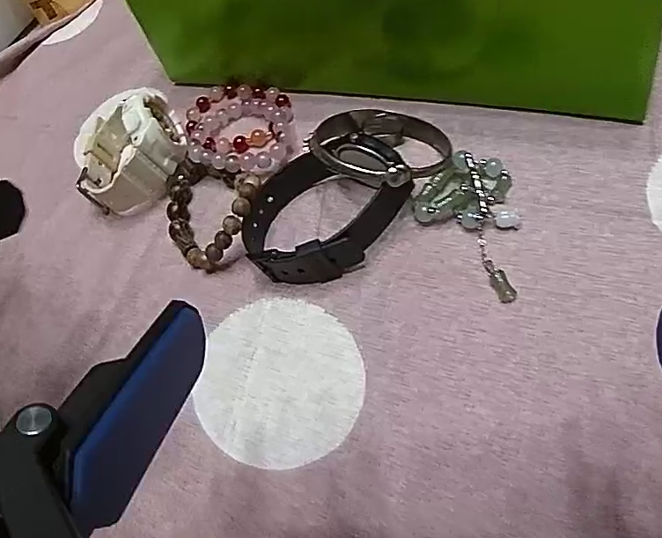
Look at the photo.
| the surface at 426,69 depth from viewpoint | 0.228 m |
| the surface at 572,316 camera range | 0.185 m |
| direct distance the surface at 30,45–the surface at 567,134 | 0.388 m |
| closer to viewer the surface at 194,536 vs the surface at 30,45 | the surface at 194,536 |
| the surface at 567,134 camera distance | 0.216 m |
| measured depth of the surface at 196,8 | 0.242 m |
| the surface at 309,385 distance from viewpoint | 0.201 m |
